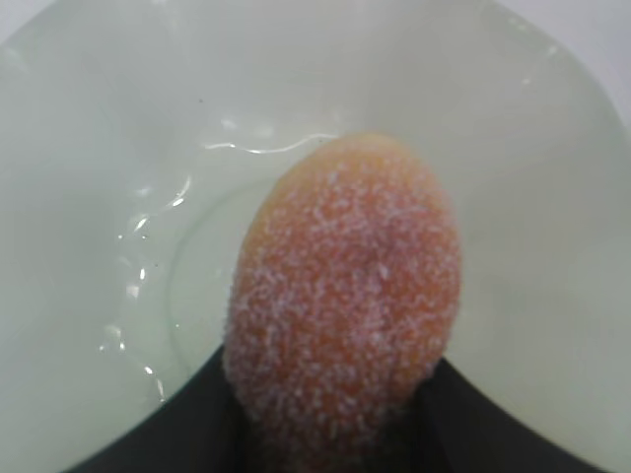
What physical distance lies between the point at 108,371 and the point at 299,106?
11.4 cm

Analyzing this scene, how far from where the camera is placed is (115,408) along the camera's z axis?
165mm

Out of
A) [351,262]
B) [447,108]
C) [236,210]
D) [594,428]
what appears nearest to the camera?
[351,262]

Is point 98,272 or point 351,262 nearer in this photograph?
point 351,262

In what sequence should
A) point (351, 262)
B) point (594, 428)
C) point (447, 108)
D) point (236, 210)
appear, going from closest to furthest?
point (351, 262)
point (594, 428)
point (447, 108)
point (236, 210)

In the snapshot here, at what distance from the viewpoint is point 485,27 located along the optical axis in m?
0.143

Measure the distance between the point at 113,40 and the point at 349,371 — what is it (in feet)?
0.411

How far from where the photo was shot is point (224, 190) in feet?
0.607

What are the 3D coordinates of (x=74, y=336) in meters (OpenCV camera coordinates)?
(-0.081, 0.039, 0.164)

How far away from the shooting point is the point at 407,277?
0.077 metres

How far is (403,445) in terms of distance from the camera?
0.270 feet

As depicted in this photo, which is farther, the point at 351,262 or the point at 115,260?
the point at 115,260

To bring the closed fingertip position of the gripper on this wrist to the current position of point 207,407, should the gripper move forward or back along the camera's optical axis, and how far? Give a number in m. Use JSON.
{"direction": "back", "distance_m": 0.042}

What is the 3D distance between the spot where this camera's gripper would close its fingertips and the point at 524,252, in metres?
0.077

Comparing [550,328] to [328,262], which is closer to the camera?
[328,262]

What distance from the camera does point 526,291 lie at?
157 millimetres

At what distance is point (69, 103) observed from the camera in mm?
149

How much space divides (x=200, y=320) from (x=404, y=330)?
0.119m

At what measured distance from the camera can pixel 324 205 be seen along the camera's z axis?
3.09 inches

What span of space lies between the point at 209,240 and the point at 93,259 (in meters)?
0.040

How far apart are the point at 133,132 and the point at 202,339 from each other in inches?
3.04

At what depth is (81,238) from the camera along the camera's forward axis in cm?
16.8

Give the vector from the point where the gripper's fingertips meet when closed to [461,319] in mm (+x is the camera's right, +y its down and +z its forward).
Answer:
(50, 4, 53)

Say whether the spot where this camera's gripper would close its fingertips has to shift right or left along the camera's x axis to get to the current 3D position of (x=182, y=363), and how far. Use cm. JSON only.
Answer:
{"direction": "left", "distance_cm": 5.0}

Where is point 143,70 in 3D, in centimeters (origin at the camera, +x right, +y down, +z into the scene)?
(-5.5, -4.8, 15.5)

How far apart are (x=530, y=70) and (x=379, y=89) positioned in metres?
0.048

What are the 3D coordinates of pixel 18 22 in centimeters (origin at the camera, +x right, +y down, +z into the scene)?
(-12.4, -8.3, 20.4)
